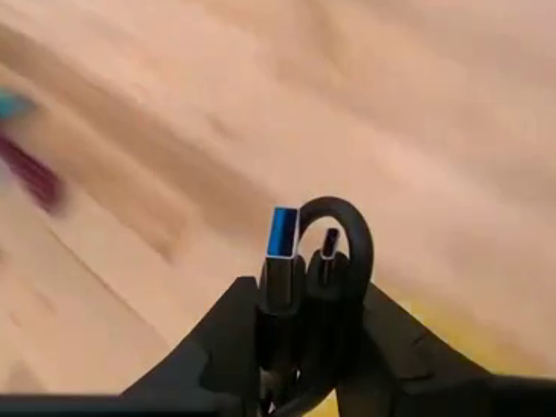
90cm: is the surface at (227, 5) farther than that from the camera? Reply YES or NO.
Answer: NO
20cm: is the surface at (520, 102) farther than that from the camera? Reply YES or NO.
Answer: YES
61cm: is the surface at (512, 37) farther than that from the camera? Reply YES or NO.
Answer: NO
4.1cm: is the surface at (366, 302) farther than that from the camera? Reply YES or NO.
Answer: YES
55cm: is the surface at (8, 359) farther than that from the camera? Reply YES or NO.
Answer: NO
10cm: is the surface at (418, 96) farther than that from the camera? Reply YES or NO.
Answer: YES
